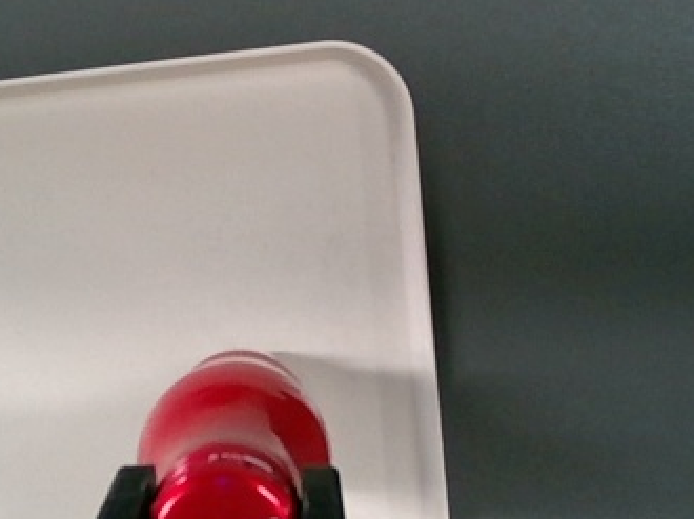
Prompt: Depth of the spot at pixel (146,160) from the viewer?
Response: 34.5 cm.

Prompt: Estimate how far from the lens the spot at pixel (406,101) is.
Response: 33.8 cm.

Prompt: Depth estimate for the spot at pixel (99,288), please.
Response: 34.2 cm.

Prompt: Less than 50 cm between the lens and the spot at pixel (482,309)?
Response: Yes.

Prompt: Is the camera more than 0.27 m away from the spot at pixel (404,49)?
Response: Yes.

